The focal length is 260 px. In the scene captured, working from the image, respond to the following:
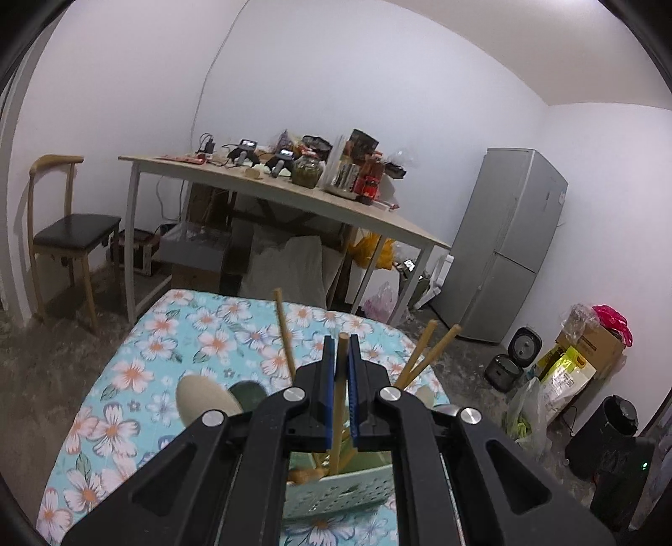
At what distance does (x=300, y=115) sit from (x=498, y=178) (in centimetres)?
168.2

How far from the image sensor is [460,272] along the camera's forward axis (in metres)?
2.019

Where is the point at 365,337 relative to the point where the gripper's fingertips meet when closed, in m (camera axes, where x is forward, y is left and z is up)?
(0.411, -0.062, -0.081)

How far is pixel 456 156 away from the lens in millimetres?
1907

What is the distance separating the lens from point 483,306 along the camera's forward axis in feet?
5.927

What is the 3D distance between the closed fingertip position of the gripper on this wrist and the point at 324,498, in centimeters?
14.1

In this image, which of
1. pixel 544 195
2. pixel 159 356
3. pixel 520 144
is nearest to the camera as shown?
pixel 159 356

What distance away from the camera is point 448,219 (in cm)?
215.0

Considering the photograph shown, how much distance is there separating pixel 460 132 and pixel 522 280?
138.8cm

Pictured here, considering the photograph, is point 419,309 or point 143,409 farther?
point 419,309

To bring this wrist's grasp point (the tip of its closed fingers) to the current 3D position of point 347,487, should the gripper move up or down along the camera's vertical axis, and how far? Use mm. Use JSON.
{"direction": "down", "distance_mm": 119}

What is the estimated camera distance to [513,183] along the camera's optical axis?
1519 mm

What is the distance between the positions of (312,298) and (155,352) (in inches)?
44.57

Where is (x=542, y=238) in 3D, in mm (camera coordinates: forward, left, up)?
(1593, -1691, 363)

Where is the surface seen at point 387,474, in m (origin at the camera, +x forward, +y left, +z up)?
(0.159, -0.040, -0.150)

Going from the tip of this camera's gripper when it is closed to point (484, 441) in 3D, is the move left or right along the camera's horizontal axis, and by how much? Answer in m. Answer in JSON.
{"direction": "right", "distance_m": 0.041}

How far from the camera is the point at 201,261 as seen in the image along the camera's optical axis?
3.135ft

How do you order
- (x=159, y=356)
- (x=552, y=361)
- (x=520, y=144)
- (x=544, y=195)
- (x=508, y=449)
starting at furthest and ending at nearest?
1. (x=520, y=144)
2. (x=544, y=195)
3. (x=552, y=361)
4. (x=159, y=356)
5. (x=508, y=449)

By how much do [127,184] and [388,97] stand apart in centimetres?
203.6

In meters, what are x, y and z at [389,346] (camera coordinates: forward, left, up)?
(0.549, -0.117, -0.140)

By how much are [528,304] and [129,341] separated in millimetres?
2562

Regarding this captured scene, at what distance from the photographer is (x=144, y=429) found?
20.3 centimetres

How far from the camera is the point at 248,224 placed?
1.611m

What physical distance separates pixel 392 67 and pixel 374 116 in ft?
1.742

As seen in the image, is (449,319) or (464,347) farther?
(449,319)

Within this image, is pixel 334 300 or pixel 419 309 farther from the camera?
pixel 419 309

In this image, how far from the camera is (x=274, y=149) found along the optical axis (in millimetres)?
1482
